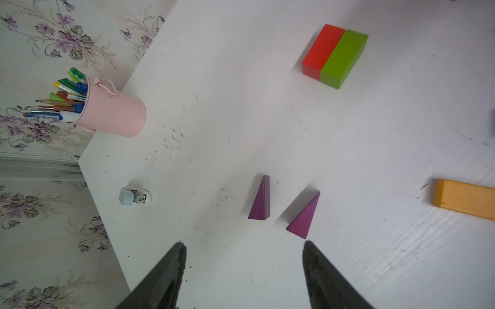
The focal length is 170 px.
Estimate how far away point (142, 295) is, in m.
0.062
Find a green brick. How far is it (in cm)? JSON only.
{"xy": [348, 50], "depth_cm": 22.6}
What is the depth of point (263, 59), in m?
0.308
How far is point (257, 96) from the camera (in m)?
0.302
